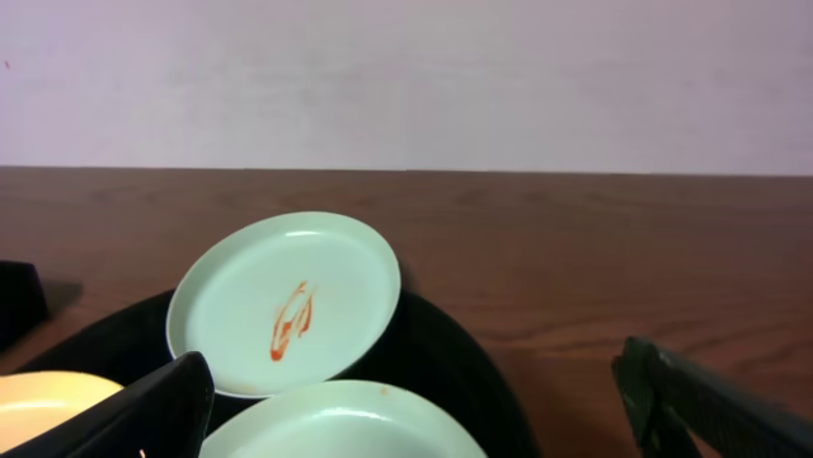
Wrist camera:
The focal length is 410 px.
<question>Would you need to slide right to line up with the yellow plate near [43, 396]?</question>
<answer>No</answer>
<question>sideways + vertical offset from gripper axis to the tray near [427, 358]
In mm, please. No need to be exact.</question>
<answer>Right 17 mm; down 145 mm</answer>
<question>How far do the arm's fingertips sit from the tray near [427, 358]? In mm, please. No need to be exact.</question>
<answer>222 mm</answer>
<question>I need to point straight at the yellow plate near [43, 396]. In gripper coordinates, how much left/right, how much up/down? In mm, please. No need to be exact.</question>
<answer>Left 235 mm; down 140 mm</answer>
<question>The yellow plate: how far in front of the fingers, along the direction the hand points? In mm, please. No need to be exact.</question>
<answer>124 mm</answer>
